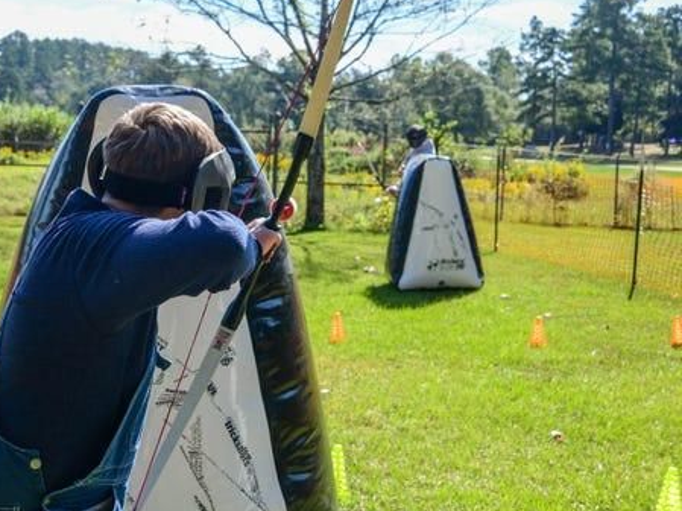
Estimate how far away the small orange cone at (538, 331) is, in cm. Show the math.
Edge pixels: (538, 315), (538, 348)
Actual span ≈ 28.6 cm
Apparent span = 348 - 315 = 33 px
Focal length ≈ 940 px
Distance = focal length × actual span / apparent span = 940 × 28.6 / 33 = 814.7 cm
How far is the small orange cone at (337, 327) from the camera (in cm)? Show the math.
Edge pixels: (340, 311), (335, 343)
Actual span ≈ 28.7 cm
Apparent span = √((340 - 335)² + (343 - 311)²) = 32 px
Distance = focal length × actual span / apparent span = 940 × 28.7 / 32 = 843.1 cm
